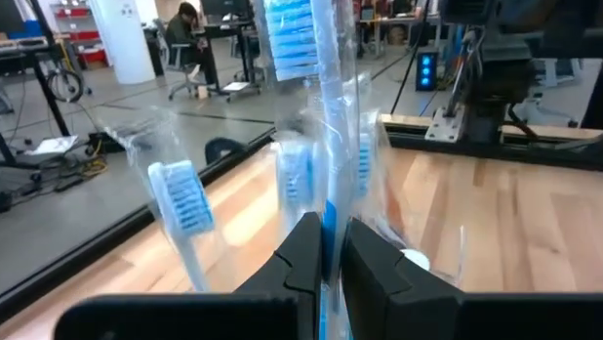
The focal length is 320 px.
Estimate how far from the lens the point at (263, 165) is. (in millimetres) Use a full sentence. As far as I can tell, the point at (263, 165) is 548 millimeters from the camera.
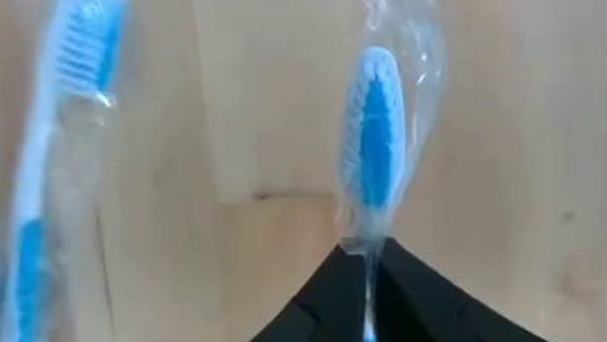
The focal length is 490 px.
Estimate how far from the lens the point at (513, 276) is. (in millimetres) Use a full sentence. As far as I can tell, the point at (513, 276) is 139 millimeters from the camera.
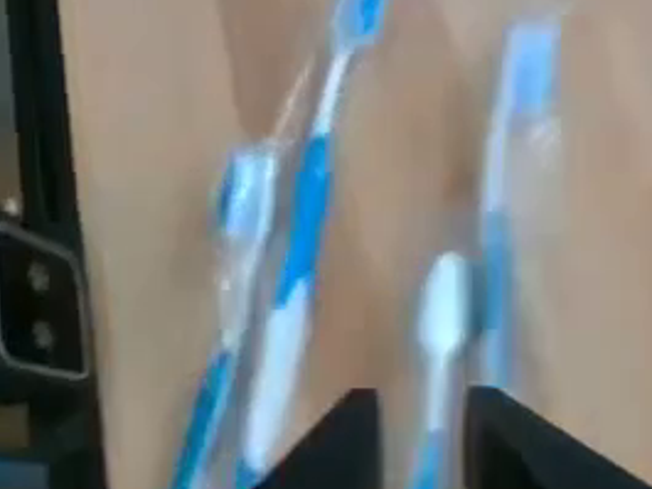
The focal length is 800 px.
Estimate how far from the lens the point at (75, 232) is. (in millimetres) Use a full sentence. As far as I can tell, the point at (75, 232) is 282 millimeters from the camera.
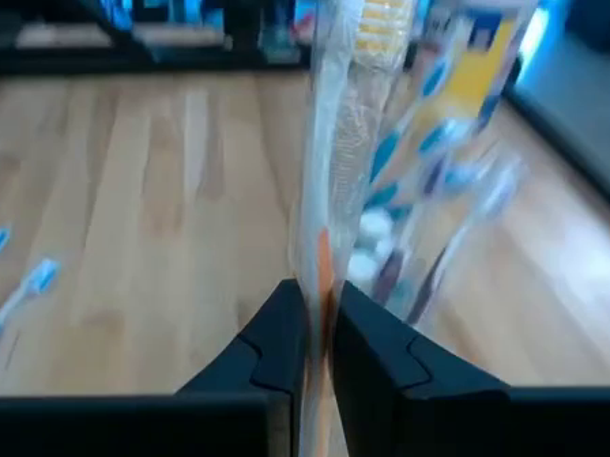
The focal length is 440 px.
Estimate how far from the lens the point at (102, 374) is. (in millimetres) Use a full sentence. As far as I can tell, the point at (102, 374) is 309 millimeters from the camera.
